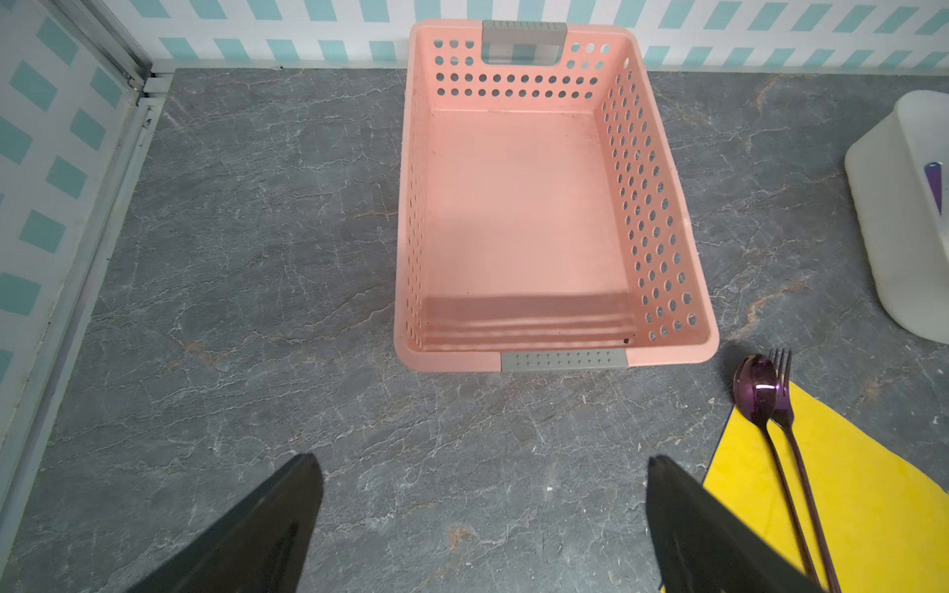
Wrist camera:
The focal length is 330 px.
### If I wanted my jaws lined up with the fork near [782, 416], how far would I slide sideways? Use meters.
0.258 meters to the right, roughly.

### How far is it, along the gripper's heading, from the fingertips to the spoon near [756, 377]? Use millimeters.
About 148 millimeters.

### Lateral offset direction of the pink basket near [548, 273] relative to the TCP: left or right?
Confirmed: right.

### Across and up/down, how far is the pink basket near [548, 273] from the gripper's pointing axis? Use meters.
You'd move 0.067 meters to the right and 0.042 meters down.

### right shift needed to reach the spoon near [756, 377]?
yes

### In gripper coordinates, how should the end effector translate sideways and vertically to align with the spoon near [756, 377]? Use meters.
In the tool frame, pointing the fingers straight at the spoon near [756, 377] calls for a shift of 0.228 meters to the right and 0.097 meters down.

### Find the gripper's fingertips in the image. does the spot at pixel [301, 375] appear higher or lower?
The spot at pixel [301, 375] is higher in the image.

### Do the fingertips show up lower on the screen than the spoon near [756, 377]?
Yes.

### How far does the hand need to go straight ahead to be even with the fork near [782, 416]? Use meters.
Around 0.140 meters to go.

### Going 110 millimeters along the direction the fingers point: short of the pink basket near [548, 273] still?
yes

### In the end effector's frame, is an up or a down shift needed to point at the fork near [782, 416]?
To aim directly at the fork near [782, 416], the end effector must shift, in its own frame, down.

